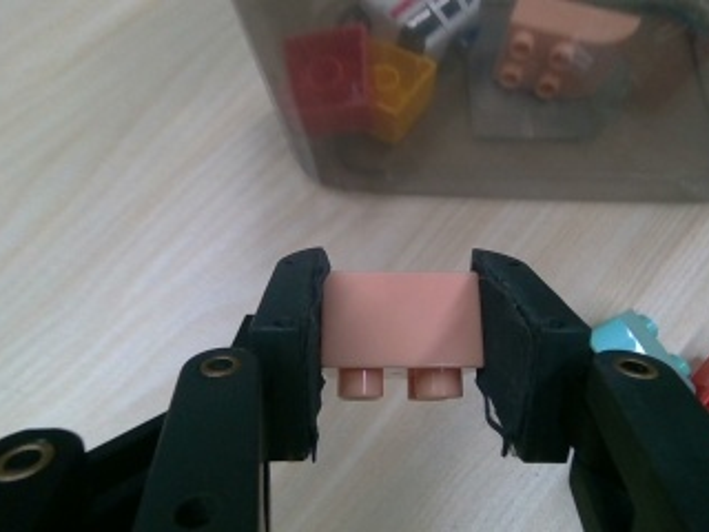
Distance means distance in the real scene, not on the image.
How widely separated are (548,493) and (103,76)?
0.26m

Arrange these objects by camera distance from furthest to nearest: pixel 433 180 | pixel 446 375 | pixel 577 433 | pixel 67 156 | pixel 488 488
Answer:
pixel 67 156 → pixel 433 180 → pixel 488 488 → pixel 446 375 → pixel 577 433

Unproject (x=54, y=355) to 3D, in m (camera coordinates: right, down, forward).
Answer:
(-0.113, 0.034, 0.180)

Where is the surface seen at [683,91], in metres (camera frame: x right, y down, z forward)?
(0.134, -0.071, 0.193)

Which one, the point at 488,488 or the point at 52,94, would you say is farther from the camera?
the point at 52,94

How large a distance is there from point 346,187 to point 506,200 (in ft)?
0.22

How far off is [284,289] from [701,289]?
0.563ft

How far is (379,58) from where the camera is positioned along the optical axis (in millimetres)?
128

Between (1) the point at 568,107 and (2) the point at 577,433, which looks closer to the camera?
(2) the point at 577,433

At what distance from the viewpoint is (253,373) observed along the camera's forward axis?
2.74 inches

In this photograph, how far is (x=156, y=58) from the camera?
0.775 ft

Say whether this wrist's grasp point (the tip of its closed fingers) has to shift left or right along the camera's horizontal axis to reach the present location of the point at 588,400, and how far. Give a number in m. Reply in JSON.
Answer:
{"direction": "right", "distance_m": 0.024}

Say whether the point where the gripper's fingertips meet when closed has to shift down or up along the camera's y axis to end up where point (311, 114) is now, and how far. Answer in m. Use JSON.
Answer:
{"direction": "up", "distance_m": 0.056}

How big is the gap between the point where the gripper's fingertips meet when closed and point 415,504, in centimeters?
8.3

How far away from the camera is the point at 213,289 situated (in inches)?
7.41

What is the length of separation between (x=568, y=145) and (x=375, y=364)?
0.14 m

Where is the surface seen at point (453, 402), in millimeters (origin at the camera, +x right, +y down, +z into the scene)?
(35, 48, 169)

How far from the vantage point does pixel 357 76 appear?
0.13 meters

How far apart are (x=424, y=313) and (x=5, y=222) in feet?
0.64

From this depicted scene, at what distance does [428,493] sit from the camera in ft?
0.52

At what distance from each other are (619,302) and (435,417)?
8.3 centimetres

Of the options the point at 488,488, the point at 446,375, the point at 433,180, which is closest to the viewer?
the point at 446,375

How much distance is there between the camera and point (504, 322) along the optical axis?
0.284 feet

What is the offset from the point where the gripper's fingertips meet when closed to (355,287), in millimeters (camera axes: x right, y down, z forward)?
(-10, -3, -7)

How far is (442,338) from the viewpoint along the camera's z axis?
0.10 metres

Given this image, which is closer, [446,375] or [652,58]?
[446,375]

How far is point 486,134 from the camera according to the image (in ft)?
0.63
